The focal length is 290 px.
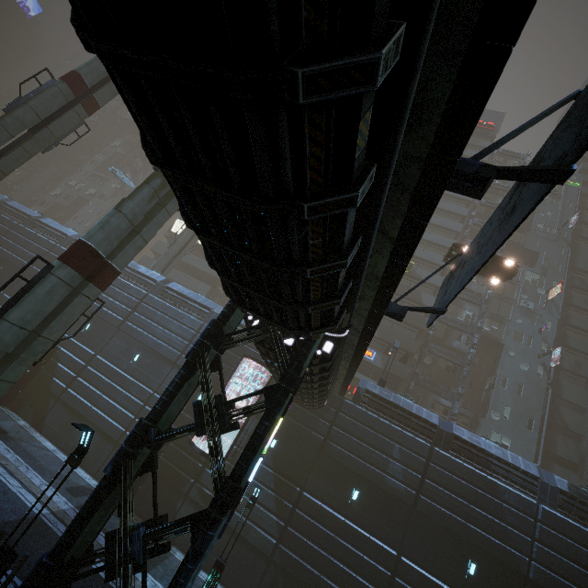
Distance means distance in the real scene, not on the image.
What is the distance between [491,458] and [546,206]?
136 ft

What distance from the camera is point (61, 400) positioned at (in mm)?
21359

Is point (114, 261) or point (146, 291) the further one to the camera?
point (146, 291)

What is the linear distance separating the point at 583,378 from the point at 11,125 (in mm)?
54161

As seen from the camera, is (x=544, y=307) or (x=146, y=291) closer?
(x=146, y=291)

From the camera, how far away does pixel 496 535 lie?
16.0 m

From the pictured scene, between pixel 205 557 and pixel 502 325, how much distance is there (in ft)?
127

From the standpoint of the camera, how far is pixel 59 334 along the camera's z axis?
38.2ft

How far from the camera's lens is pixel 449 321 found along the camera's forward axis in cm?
3522

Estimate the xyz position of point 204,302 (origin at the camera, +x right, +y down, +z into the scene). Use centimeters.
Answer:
(-760, 74, 2494)

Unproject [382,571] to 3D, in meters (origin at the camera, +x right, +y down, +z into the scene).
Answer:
(4.72, 14.79, 15.65)

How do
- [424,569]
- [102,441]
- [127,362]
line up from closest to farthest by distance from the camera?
[424,569], [102,441], [127,362]

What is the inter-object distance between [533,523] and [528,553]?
1479 millimetres

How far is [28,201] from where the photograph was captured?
52.8 metres

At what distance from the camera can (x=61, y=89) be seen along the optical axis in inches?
678

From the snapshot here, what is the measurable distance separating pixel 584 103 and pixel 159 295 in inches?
1045

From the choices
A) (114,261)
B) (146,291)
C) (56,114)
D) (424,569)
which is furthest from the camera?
(146,291)

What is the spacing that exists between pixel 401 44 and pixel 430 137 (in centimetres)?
164

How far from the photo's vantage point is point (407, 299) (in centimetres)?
3394

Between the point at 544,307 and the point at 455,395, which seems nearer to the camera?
the point at 455,395

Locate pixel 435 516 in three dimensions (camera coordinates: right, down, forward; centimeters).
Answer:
(801, 1257, 1659)

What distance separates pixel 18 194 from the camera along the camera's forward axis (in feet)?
172

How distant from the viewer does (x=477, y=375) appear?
36375 millimetres
